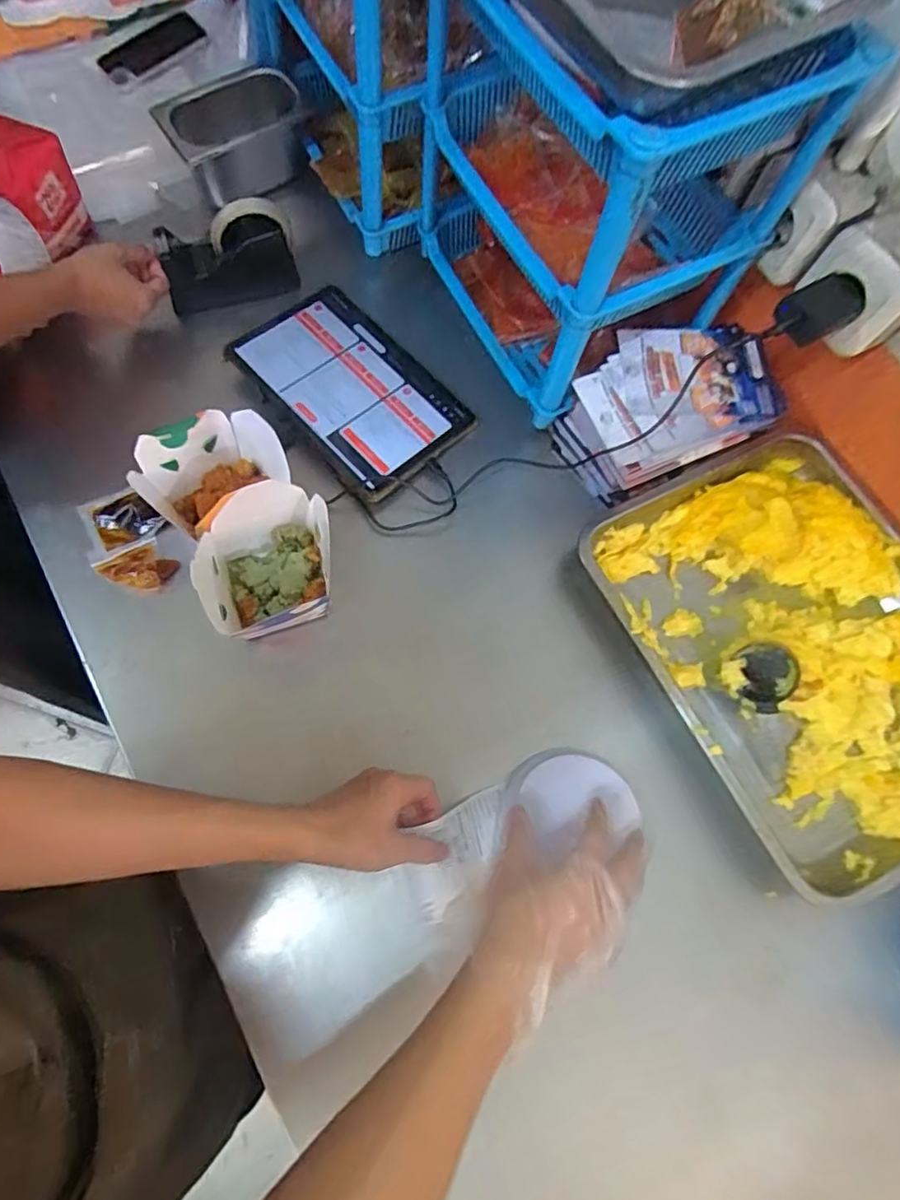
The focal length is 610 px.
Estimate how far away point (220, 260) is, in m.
0.698
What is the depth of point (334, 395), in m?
0.682
